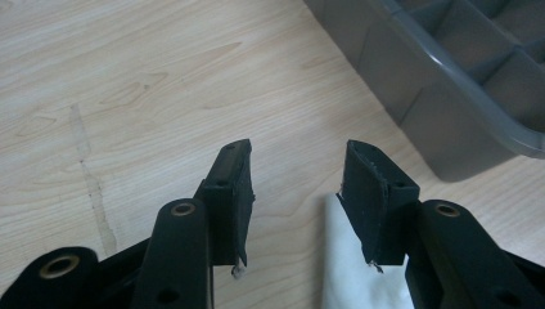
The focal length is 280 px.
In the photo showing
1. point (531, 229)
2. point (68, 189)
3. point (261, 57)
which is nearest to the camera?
point (531, 229)

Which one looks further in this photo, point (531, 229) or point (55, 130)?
point (55, 130)

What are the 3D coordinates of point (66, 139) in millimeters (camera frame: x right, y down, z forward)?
(-171, -13, 229)

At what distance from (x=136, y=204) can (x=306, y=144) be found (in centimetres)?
13.3

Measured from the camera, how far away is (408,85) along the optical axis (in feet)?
0.613

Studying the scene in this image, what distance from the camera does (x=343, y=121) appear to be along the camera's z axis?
222 mm

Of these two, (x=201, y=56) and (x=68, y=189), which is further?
(x=201, y=56)

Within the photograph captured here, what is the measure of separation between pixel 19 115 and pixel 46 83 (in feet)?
0.120

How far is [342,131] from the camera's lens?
21.9 centimetres

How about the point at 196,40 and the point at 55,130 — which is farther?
the point at 196,40

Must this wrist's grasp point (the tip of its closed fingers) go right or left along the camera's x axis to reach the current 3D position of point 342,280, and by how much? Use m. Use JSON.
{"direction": "right", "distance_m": 0.032}

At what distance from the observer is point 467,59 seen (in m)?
0.224

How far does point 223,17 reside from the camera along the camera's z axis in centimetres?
28.2

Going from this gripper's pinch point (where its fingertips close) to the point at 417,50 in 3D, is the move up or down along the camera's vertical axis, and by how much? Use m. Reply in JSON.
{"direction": "up", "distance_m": 0.067}

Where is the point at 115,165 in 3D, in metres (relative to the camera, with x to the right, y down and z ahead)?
(-0.123, 0.008, 0.217)

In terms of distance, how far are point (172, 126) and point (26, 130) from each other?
0.420ft

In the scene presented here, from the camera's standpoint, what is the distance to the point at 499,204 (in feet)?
0.629

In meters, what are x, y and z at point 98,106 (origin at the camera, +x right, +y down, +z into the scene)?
(-0.151, -0.042, 0.241)

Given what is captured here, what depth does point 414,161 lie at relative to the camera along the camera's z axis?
0.206 m

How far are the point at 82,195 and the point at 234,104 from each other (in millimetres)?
134

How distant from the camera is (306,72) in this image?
24.5 centimetres

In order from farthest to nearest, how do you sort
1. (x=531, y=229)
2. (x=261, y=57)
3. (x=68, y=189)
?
(x=261, y=57), (x=68, y=189), (x=531, y=229)

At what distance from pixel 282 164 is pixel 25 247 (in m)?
0.191

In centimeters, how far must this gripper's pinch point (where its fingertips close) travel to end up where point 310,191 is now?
9.1

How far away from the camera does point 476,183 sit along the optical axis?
19.8 cm

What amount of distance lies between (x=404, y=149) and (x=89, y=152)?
247 millimetres

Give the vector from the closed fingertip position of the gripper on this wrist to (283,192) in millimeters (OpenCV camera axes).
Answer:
(-2, 20, 87)
